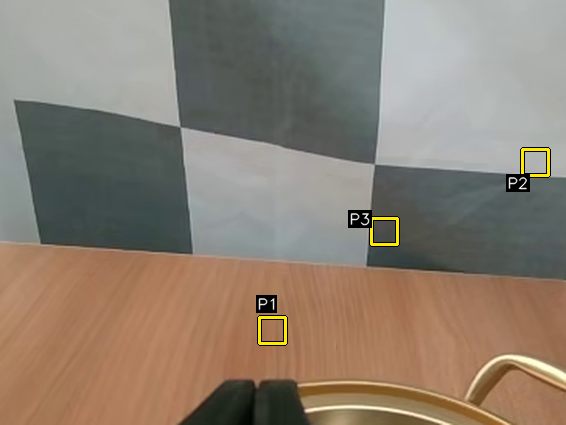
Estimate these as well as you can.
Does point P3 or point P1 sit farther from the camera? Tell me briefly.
Point P3, I'd say.

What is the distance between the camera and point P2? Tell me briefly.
It's 44 cm away.

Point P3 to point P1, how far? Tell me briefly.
Close to 13 cm.

